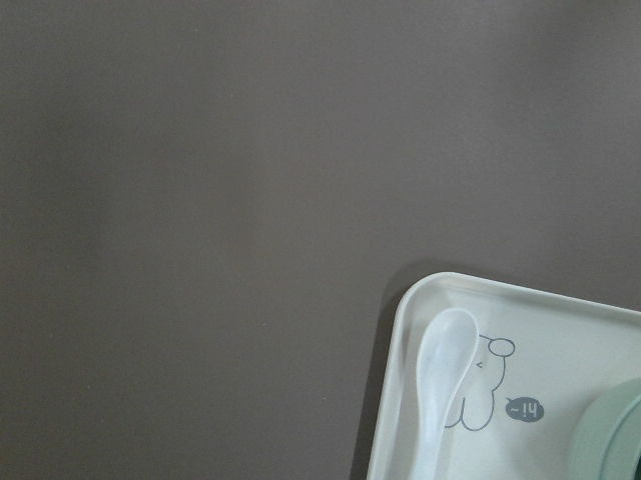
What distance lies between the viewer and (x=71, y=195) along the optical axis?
0.899 ft

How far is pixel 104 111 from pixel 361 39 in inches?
6.68

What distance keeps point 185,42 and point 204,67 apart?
19 mm

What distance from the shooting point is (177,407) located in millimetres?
276

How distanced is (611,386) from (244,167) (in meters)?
0.291

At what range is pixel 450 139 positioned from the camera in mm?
317

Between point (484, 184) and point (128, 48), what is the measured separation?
245 millimetres

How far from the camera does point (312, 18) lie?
1.006ft

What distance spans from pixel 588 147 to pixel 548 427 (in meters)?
0.198

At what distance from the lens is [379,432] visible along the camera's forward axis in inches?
11.28

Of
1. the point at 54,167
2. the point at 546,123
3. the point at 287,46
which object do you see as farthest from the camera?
the point at 546,123

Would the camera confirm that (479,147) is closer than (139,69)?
No

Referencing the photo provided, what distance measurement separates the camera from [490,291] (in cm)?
30.9

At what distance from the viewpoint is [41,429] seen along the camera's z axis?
263mm

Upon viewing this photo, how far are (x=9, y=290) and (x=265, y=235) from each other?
149 millimetres

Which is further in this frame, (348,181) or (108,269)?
(348,181)

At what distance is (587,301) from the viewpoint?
314 mm

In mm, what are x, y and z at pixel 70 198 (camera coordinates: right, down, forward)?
(-147, -26, 274)

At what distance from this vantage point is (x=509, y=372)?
31.1cm

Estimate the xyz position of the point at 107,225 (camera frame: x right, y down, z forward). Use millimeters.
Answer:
(-127, -10, 276)

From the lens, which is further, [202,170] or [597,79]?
[597,79]

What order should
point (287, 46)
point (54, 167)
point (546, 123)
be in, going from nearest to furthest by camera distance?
1. point (54, 167)
2. point (287, 46)
3. point (546, 123)

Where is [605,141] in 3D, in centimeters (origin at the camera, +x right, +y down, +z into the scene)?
(20.6, -7.4, 33.7)
